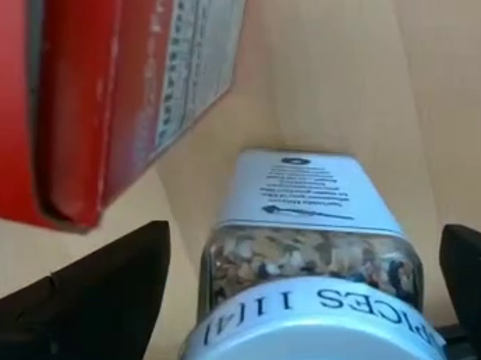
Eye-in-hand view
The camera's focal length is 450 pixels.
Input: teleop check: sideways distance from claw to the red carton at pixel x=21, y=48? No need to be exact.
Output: That's 1 in to the left.
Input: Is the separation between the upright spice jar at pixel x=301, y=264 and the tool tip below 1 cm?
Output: No
